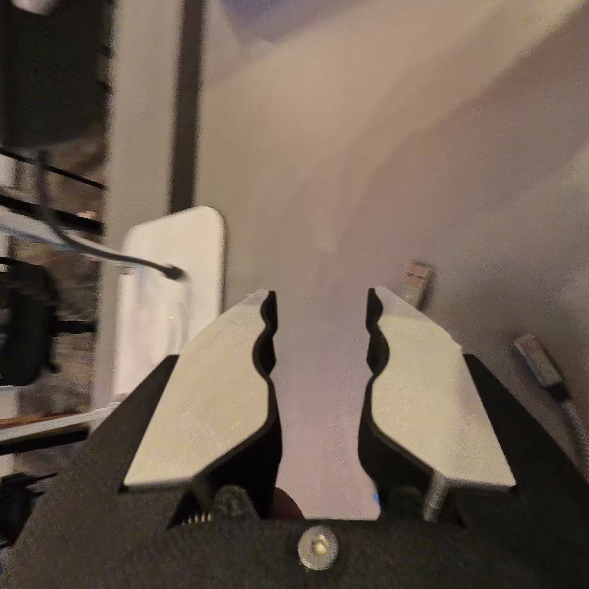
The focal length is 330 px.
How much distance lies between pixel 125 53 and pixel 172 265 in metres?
0.304

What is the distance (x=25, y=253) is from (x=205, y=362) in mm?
4235

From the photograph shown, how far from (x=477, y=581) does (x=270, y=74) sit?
319mm

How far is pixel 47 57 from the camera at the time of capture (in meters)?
0.105

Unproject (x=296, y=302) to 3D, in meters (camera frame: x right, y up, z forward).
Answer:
(0.003, -0.008, 0.231)

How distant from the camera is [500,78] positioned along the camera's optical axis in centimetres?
16.6

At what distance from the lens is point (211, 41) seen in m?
0.332

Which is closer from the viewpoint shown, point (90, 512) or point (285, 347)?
point (90, 512)

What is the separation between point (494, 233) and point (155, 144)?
0.354m

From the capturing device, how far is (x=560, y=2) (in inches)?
6.05

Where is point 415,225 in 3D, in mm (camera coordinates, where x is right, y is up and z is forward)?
(69, 38, 184)

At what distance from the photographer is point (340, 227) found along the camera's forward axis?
0.709ft

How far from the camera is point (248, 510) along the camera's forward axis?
5.4 centimetres

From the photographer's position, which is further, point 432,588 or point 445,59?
point 445,59

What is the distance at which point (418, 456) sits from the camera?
61 millimetres

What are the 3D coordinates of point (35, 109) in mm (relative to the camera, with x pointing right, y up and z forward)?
(-77, 55, 111)

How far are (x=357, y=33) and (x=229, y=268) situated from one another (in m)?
0.185

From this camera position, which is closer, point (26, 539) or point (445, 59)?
point (26, 539)

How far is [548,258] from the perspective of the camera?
0.142 meters

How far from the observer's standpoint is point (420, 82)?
193 mm

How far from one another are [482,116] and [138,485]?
0.683 feet
